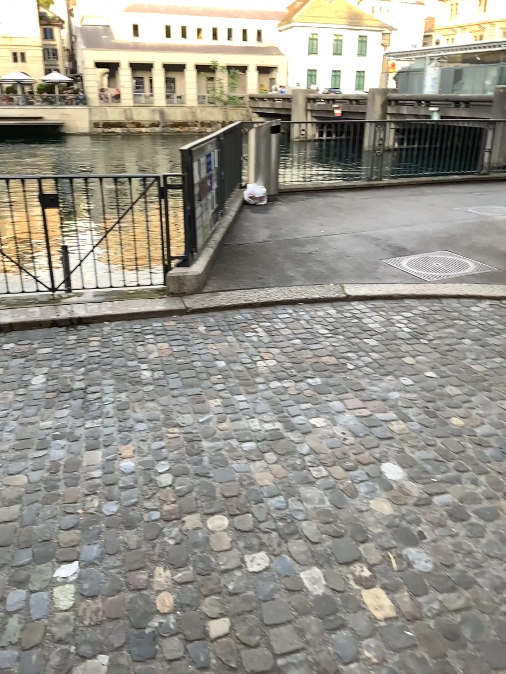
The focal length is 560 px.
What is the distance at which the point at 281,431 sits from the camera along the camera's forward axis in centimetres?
285

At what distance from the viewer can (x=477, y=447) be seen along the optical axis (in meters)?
2.67

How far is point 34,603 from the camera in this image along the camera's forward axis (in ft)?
6.03

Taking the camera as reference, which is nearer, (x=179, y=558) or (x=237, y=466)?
(x=179, y=558)

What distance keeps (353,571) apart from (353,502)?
1.26ft

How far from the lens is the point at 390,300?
4859 millimetres

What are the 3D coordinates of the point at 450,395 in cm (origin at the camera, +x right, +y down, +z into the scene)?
(111, 34, 319)

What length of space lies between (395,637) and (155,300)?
11.9 ft

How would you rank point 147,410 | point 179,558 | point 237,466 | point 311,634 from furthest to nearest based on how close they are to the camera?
point 147,410 > point 237,466 > point 179,558 > point 311,634

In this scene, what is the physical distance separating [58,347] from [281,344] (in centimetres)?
158

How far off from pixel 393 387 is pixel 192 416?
118 cm

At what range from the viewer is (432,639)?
1.68m

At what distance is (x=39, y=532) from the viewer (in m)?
2.17

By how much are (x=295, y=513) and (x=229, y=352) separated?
173 centimetres

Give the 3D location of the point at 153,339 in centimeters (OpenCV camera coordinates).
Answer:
(-74, 3, 410)

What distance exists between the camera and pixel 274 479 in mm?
2473

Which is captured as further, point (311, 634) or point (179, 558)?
point (179, 558)

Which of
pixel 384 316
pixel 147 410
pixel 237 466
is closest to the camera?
pixel 237 466

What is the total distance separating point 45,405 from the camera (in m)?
3.15

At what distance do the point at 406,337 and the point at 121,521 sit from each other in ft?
8.33

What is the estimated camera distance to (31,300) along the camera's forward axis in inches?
188

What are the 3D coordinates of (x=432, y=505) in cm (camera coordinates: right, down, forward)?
(72, 69, 227)

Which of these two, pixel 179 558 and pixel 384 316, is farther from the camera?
pixel 384 316
